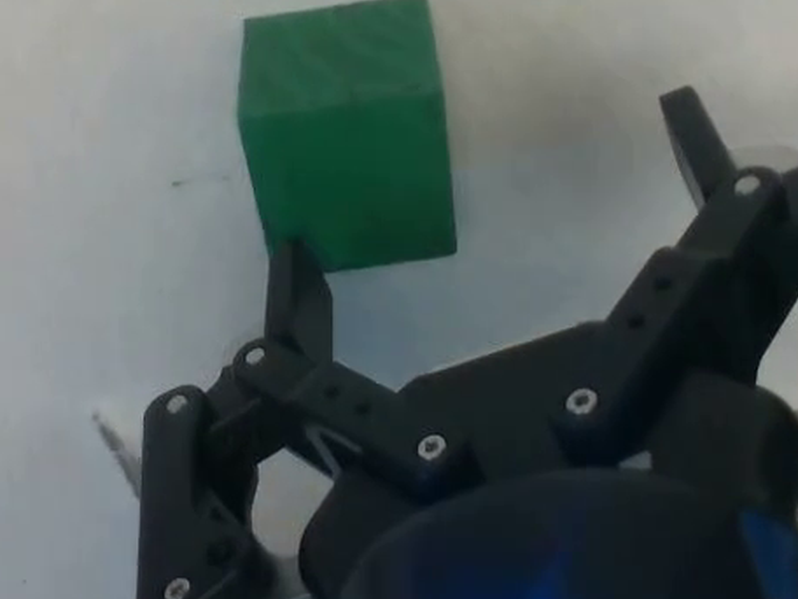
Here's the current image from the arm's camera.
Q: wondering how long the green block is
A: 2.6 inches
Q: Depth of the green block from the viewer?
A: 9.6 inches
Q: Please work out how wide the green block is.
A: 1.8 inches
